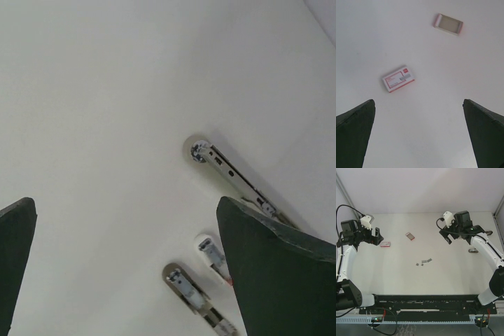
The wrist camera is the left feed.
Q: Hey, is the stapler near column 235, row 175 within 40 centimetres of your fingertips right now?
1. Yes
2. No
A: 1
